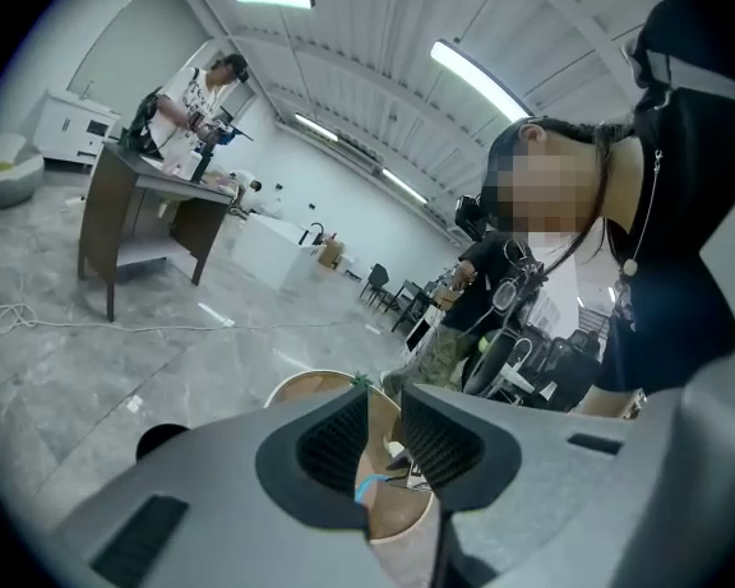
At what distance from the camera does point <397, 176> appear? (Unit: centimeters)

approximately 382.2 cm

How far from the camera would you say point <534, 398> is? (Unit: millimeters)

approximately 1191 mm

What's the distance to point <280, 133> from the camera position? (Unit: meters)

approximately 3.790 m

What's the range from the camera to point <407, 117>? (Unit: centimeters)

approximately 217.9 cm

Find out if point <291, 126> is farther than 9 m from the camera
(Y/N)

N

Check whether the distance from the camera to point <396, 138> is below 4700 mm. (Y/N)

Y

